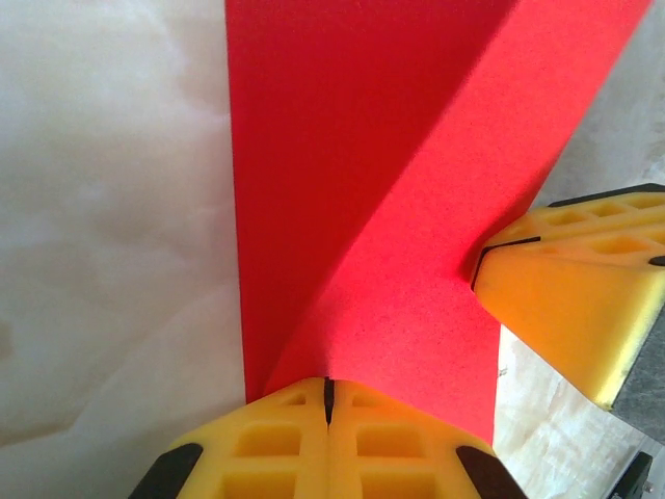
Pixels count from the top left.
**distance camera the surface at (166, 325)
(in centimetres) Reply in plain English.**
About 6.8 centimetres from the camera.

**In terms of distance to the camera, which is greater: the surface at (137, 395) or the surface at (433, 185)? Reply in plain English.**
The surface at (433, 185), by depth.

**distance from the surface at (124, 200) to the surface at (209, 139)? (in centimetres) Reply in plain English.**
Around 1.6 centimetres, point to point.

